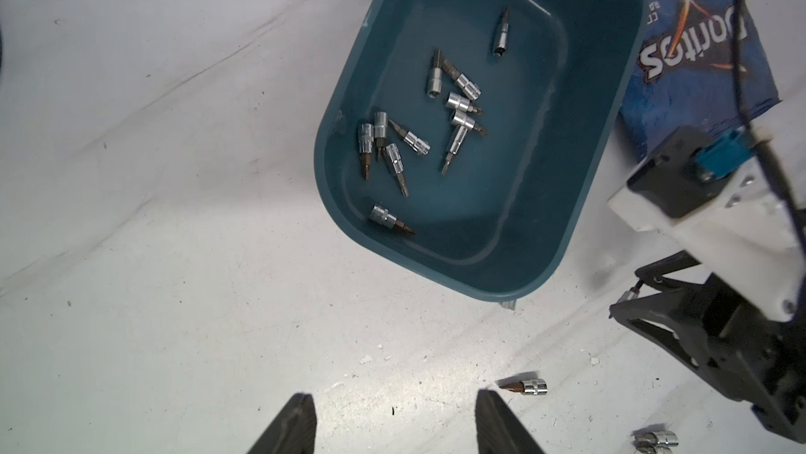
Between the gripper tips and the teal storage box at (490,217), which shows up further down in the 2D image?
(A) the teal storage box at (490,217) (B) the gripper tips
(B)
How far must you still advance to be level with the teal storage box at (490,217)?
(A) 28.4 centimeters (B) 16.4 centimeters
(B)
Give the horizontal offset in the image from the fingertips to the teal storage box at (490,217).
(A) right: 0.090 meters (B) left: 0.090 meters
(A)
